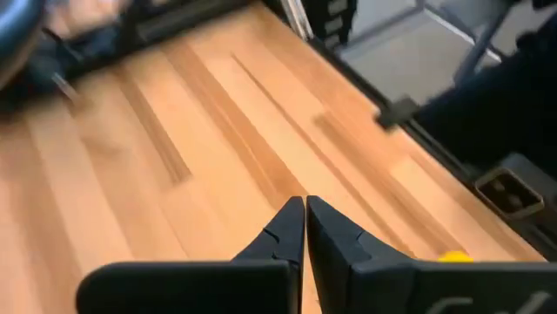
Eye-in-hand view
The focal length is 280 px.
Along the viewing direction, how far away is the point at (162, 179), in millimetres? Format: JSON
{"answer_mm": 306}
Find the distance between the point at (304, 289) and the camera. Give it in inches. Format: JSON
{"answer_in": 10.0}
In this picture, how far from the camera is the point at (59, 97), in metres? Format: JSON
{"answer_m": 0.360}
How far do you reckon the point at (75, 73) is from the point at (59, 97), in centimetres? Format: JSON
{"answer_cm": 3.6}
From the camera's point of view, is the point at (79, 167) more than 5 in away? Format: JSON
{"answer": true}
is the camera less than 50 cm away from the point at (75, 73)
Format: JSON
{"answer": true}
